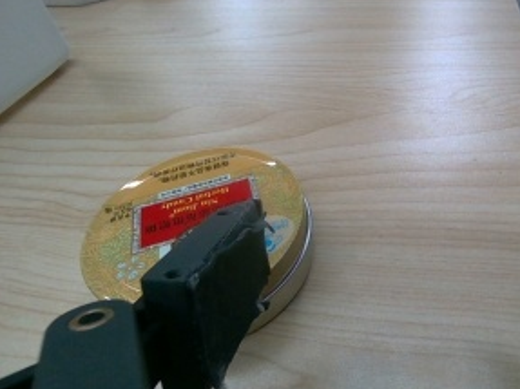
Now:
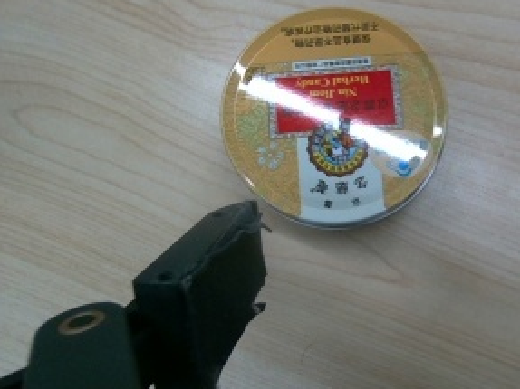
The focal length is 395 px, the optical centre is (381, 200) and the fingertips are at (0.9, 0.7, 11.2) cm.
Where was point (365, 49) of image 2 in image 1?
[224, 170]
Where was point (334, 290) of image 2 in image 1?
out of view
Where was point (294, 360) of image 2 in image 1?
out of view
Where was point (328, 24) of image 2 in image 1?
[192, 162]
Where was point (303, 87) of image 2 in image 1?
[168, 208]
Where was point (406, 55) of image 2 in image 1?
[261, 166]
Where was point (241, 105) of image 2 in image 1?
[106, 235]
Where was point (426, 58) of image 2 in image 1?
[280, 164]
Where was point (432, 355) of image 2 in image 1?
out of view
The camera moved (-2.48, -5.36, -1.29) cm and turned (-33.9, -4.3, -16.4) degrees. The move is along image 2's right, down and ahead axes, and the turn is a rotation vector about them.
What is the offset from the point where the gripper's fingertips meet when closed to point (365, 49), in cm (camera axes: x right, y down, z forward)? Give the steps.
In image 1: (224, 170)
Lens distortion: small
Corrected for the turn = (224, 170) rotated by (33.9, 4.3, 16.4) degrees = (274, -161)
Disparity in y = -161 - 49 = -210 px
Pixels from centre = -161 - 200 = -361 px
Depth = (focal length · move down - pixels from centre · move ahead) / disparity = (395 · (-5.36) - (-361) · (-1.29)) / (-210) = (-2117.2 - 465.69) / (-210) = -2582.89 / (-210) = 12.3 cm
Right of the camera = (x - centre x) · depth / focal length = (365 - 381) · 12.3 / 395 = -0.5 cm
Down from the camera = (y - centre y) · depth / focal length = (49 - 200) · 12.3 / 395 = -4.7 cm
Offset = (right, down, depth) - fingertips = (-0.5, -4.7, 12.3) - (0.9, 0.7, 11.2) = (-1.4, -5.4, 1.1) cm
If I closed now, would that point be between the fingertips? no
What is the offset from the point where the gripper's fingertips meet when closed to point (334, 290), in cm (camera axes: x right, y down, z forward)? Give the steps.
In image 1: out of view, so can't triangulate
Estimated depth ≈ 13.5 cm
Right of the camera = (x - centre x) · depth / focal length = (334 - 381) · 13.5 / 395 = -1.6 cm
Down from the camera = (y - centre y) · depth / focal length = (290 - 200) · 13.5 / 395 = 3.1 cm
Offset = (right, down, depth) - fingertips = (-1.6, 3.1, 13.5) - (0.9, 0.7, 11.2) = (-2.5, 2.4, 2.3) cm
If I closed now, would that point be between the fingertips? no
